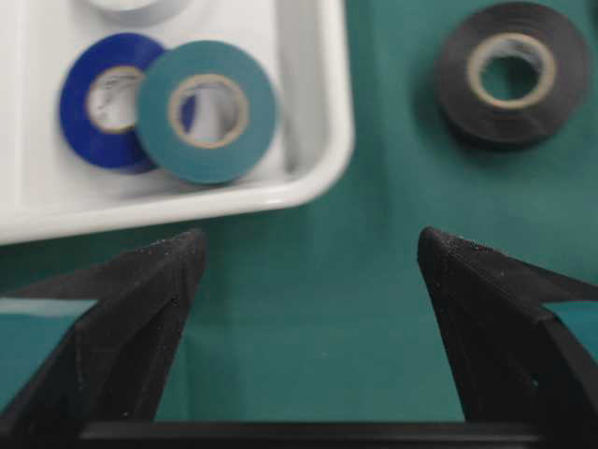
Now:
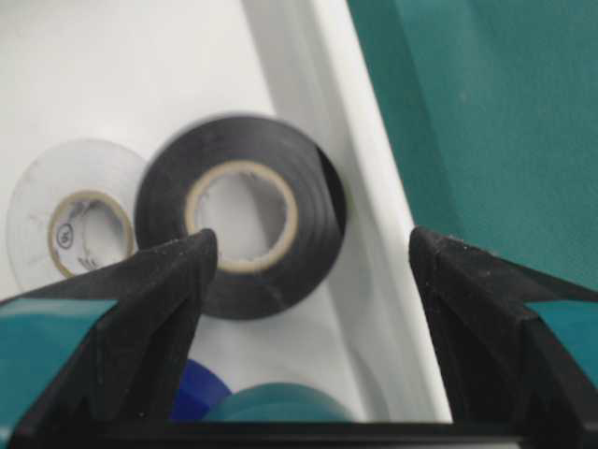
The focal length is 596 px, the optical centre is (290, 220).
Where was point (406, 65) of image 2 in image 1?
out of view
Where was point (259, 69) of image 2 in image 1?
out of view
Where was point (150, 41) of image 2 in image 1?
out of view
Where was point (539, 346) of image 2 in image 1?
on the gripper
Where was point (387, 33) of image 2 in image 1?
out of view
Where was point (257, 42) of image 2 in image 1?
out of view
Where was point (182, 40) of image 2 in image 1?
out of view
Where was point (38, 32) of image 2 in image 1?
out of view
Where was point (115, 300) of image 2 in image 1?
on the gripper
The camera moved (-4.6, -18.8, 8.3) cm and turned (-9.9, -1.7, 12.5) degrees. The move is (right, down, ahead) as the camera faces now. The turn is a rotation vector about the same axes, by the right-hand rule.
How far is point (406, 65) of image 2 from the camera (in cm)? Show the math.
In image 1: out of view, so can't triangulate
Estimated depth ≈ 20.9 cm
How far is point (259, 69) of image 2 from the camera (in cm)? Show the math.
In image 1: out of view, so can't triangulate
Estimated depth ≈ 22.4 cm
